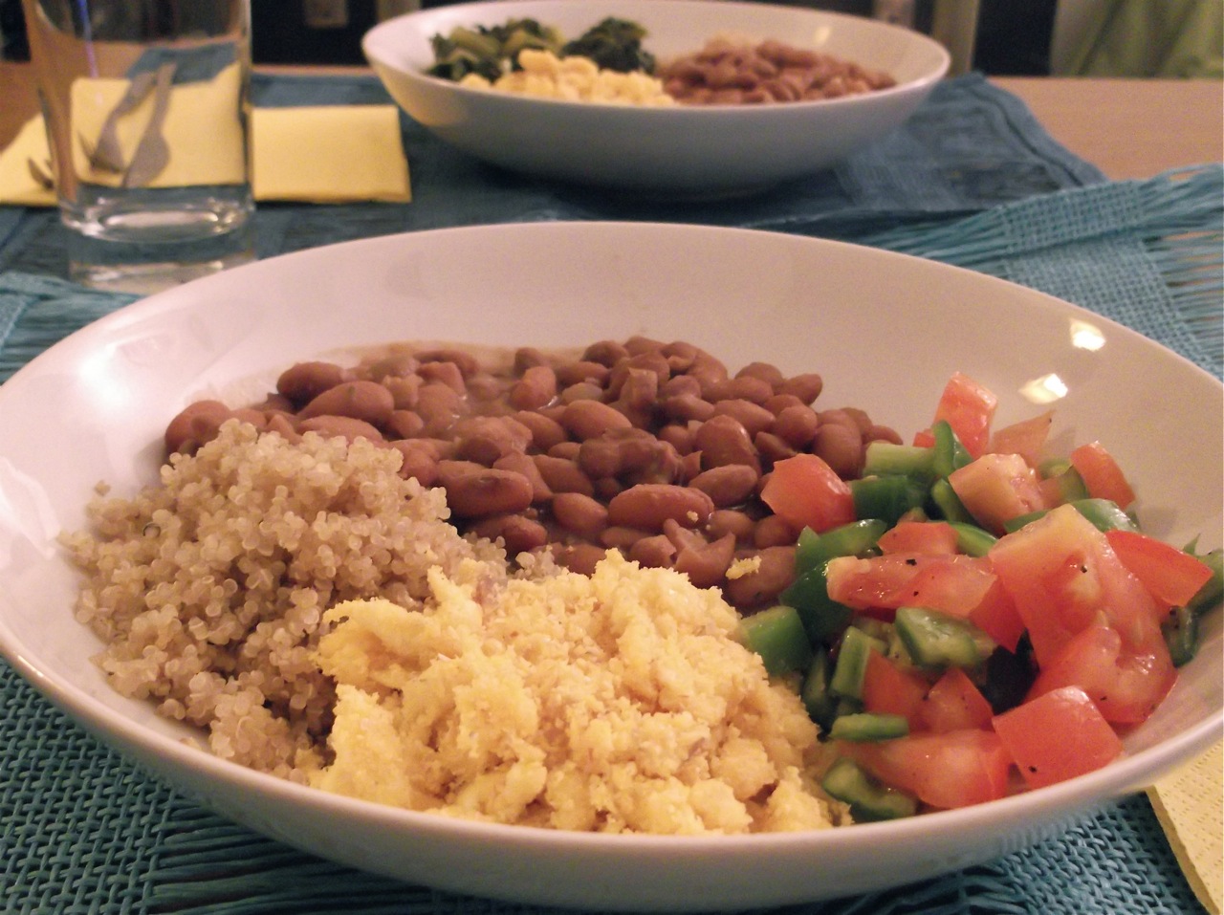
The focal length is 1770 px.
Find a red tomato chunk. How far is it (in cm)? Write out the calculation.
Position in the image: (1058, 736)
Opposite edges: (999, 736), (1122, 741)
Size in the image = sqrt((1122 - 999)^2 + (741 - 736)^2) = 123 px
Physical size ≈ 2.0 cm
Distance from the camera = focal length * physical size / size in the image = 1770 * 2.0 / 123 = 28.8 cm
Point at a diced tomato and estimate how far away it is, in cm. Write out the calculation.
Position in the image: (909, 582)
Opposite edges: (826, 581), (993, 582)
Size in the image = sqrt((993 - 826)^2 + (582 - 581)^2) = 167 px
Physical size ≈ 2.9 cm
Distance from the camera = focal length * physical size / size in the image = 1770 * 2.9 / 167 = 30.7 cm
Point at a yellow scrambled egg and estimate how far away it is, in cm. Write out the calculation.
Position in the image: (568, 706)
Opposite edges: (322, 665), (814, 739)
Size in the image = sqrt((814 - 322)^2 + (739 - 665)^2) = 498 px
Physical size ≈ 8.1 cm
Distance from the camera = focal length * physical size / size in the image = 1770 * 8.1 / 498 = 28.8 cm
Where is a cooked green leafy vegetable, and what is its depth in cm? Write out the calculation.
Position in the image: (536, 35)
Opposite edges: (433, 51), (649, 53)
Size in the image = sqrt((649 - 433)^2 + (53 - 51)^2) = 216 px
Physical size ≈ 7.5 cm
Distance from the camera = focal length * physical size / size in the image = 1770 * 7.5 / 216 = 61.5 cm
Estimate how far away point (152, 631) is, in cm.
30.5
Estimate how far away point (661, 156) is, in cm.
51.1
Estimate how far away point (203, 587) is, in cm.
31.1
